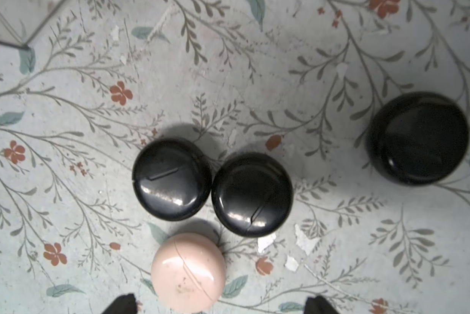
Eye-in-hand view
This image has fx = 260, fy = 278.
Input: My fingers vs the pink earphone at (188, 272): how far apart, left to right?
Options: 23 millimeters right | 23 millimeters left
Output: 23 millimeters left
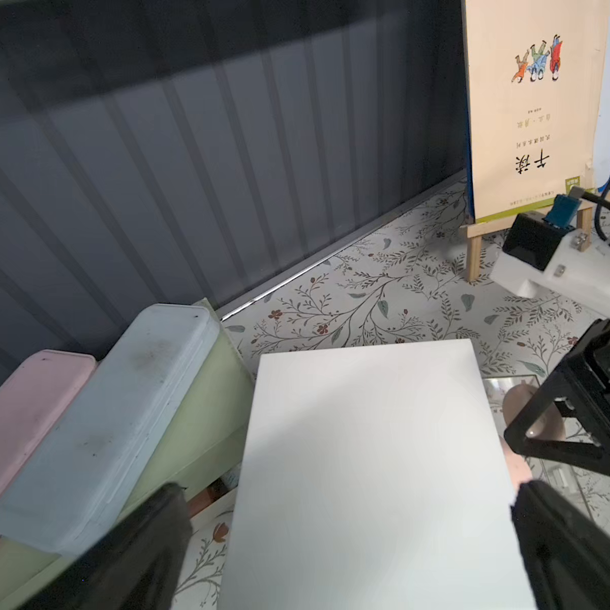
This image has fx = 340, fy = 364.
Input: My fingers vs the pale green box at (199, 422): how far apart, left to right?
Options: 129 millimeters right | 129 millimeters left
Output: 129 millimeters left
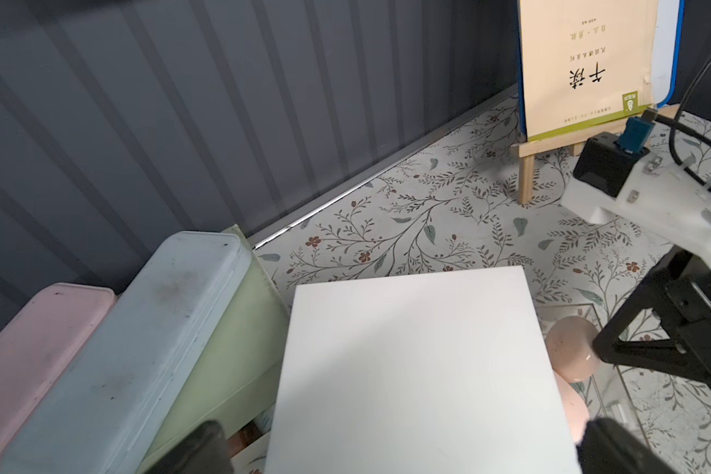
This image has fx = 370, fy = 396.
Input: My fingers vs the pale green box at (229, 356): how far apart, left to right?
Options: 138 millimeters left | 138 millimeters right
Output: 138 millimeters left
